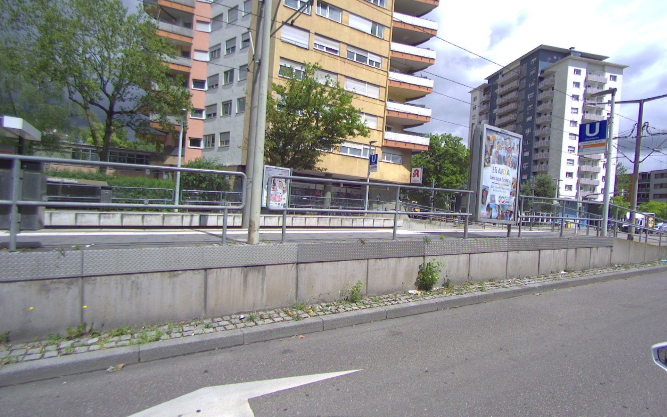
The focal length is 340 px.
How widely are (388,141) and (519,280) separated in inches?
1074

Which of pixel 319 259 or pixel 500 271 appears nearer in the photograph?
pixel 319 259

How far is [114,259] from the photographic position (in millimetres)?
3613

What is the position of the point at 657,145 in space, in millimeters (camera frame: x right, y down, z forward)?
(19881, -3894, 21175)

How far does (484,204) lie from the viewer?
6.93 meters

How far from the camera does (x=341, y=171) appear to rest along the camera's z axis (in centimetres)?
3105

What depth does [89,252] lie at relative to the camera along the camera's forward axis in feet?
11.4

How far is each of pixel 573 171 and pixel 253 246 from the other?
9106 cm

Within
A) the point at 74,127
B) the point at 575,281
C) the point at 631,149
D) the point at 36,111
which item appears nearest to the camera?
the point at 575,281

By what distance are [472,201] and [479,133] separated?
1311mm

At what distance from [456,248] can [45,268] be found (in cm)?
591

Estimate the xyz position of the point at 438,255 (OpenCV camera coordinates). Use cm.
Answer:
(185, 78, 617)

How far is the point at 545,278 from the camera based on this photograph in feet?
23.6

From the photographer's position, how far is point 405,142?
3338cm

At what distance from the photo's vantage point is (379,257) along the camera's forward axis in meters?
5.44

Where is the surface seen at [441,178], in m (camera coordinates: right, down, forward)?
(12.20, -3.58, 39.52)

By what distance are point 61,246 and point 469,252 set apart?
622 cm

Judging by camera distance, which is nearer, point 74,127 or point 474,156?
point 474,156

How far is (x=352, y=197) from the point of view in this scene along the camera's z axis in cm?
3680

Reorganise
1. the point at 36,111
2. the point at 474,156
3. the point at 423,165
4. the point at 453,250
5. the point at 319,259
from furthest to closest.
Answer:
the point at 423,165
the point at 36,111
the point at 474,156
the point at 453,250
the point at 319,259

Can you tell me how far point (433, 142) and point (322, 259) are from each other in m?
38.7

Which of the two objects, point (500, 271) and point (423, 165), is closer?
point (500, 271)

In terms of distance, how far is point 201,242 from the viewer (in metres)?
4.22
